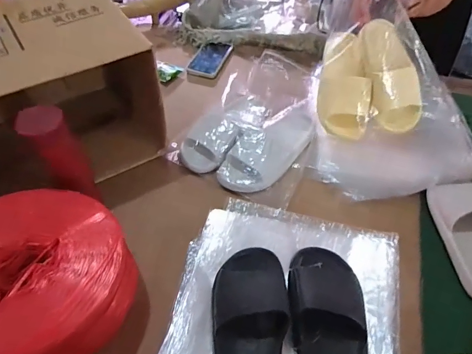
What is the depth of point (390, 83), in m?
0.734
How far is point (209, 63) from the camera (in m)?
0.974
